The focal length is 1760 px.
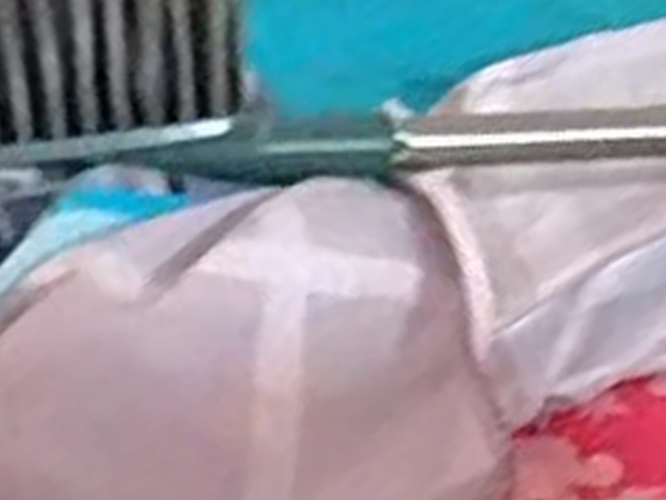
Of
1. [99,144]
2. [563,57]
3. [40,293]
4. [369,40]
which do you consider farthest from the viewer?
[369,40]

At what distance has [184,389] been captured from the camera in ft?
1.779

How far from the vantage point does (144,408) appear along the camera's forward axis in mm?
537

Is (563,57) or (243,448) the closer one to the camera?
(243,448)

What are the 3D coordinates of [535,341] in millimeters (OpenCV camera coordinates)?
(68, 31, 588)

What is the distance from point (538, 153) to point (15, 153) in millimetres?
191

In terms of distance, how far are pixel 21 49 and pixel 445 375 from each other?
0.615ft

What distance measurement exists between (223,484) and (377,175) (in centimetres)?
14.3

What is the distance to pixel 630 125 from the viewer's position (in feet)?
2.171

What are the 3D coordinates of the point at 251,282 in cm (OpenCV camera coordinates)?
(-2.6, 1.0, 56.2)

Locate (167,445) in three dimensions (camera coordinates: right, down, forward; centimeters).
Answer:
(-5.1, 6.0, 53.8)

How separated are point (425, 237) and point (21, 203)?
13.5 centimetres

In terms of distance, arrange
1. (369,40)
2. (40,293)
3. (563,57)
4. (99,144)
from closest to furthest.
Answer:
1. (40,293)
2. (99,144)
3. (563,57)
4. (369,40)

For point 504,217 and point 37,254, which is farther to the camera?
point 504,217

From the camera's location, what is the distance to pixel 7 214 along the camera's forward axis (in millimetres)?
571

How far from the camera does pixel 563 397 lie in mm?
591

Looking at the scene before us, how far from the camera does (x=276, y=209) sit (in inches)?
22.83

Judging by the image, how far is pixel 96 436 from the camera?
0.531 meters

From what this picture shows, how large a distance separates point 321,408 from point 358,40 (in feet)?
0.988

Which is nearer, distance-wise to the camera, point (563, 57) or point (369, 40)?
point (563, 57)

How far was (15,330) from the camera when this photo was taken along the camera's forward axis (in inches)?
21.11

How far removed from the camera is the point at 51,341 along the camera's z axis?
53.6cm

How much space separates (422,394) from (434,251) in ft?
0.240
